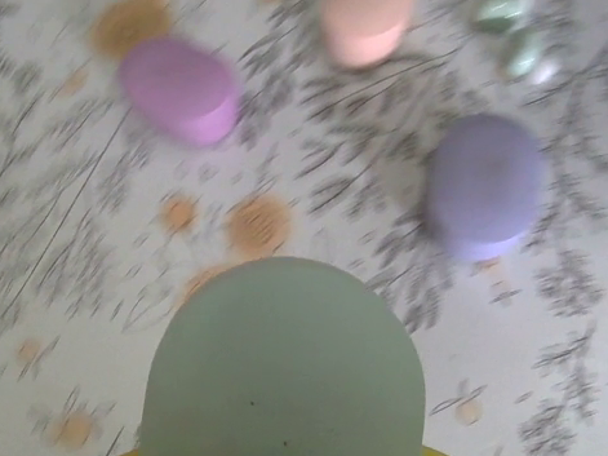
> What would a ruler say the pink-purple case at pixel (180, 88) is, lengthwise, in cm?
5.9 cm
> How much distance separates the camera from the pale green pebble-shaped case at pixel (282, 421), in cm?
6.7 cm
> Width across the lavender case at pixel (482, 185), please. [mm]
43 mm
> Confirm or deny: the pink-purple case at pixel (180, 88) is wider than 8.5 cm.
no
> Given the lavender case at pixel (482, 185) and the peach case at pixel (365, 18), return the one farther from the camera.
the peach case
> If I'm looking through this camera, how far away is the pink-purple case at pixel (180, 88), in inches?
8.8 in
